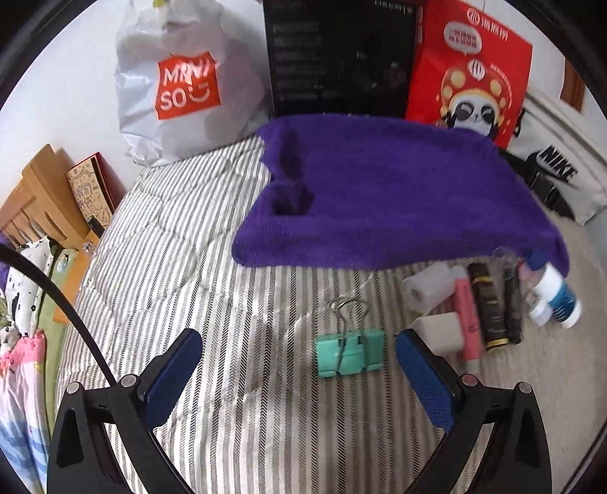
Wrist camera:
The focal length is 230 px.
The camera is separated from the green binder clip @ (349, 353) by 12.9 cm.
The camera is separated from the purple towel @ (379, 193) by 21.8 cm.
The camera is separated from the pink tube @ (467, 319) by 13.3 cm.
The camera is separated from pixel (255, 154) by 28.7 cm.
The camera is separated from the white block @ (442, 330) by 11.9 cm.
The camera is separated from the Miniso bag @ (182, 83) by 18.6 cm.
